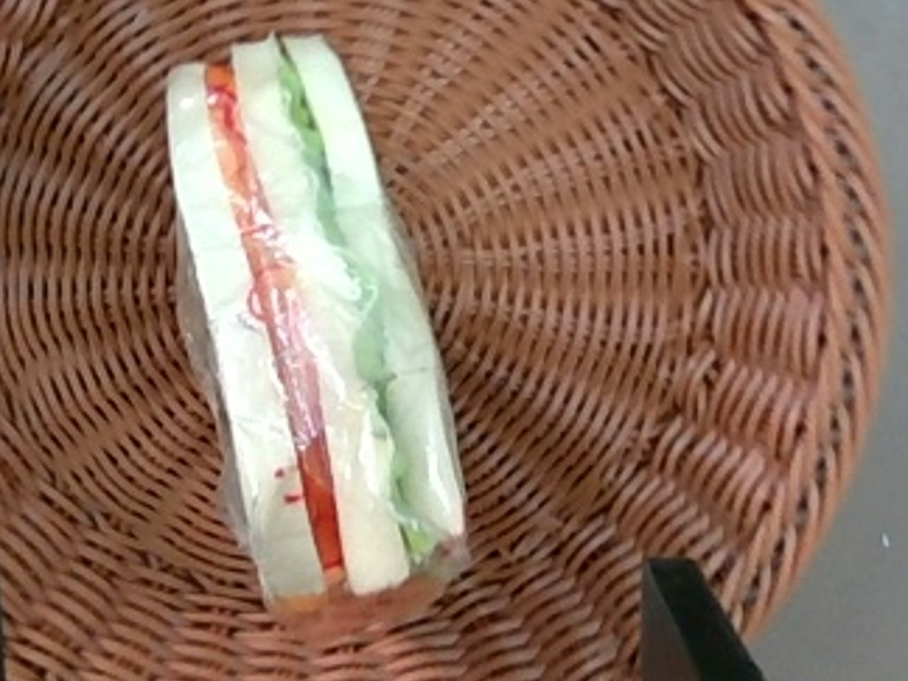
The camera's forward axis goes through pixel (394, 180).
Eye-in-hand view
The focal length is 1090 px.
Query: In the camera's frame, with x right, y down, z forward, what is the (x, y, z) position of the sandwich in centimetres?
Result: -1.9, 3.3, 24.4
